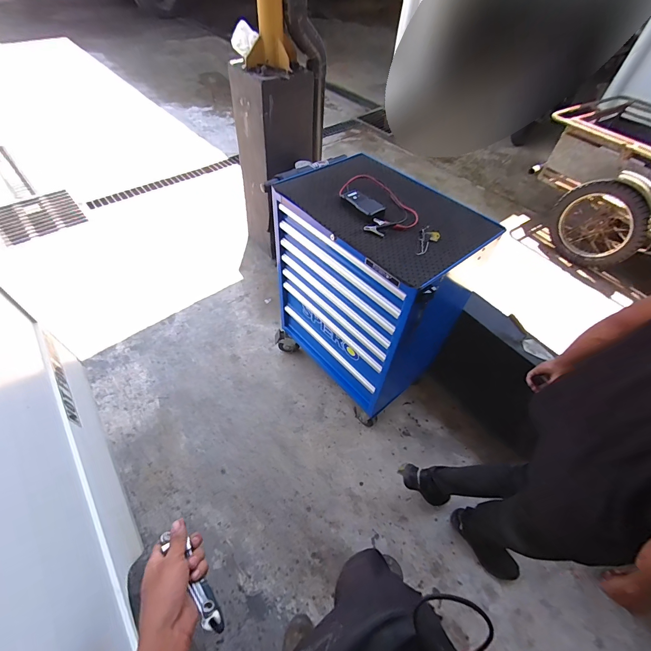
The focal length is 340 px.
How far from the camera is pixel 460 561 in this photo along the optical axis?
4.647 feet

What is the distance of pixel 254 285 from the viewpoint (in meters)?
2.32

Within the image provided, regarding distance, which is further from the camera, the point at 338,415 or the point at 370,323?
the point at 338,415

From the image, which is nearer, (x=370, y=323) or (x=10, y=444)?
(x=10, y=444)

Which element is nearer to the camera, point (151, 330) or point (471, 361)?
point (471, 361)

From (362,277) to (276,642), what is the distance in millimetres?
1318

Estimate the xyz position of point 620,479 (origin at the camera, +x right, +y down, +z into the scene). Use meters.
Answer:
(0.553, 0.288, 0.629)

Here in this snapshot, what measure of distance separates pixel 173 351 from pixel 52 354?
927 millimetres

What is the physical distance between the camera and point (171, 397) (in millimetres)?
1762

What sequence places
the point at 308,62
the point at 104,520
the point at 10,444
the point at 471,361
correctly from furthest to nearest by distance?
the point at 308,62
the point at 471,361
the point at 104,520
the point at 10,444

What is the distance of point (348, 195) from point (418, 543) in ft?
4.71

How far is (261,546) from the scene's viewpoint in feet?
4.49

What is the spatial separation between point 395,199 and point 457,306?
632 mm

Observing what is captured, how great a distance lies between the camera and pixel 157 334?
2.02 metres

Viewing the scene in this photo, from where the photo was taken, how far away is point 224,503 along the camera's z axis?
4.781 feet

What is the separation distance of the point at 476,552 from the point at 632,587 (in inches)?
35.56

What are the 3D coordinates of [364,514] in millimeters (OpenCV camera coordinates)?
(171, 836, 1482)

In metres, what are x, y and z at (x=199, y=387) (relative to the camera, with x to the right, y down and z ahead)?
(-0.672, 0.334, 1.796)

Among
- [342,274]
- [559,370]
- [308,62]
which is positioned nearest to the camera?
[559,370]

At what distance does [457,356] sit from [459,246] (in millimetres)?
771

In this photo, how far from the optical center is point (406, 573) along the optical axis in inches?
53.82

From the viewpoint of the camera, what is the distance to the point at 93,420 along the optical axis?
3.420ft

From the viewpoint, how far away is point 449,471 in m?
1.35
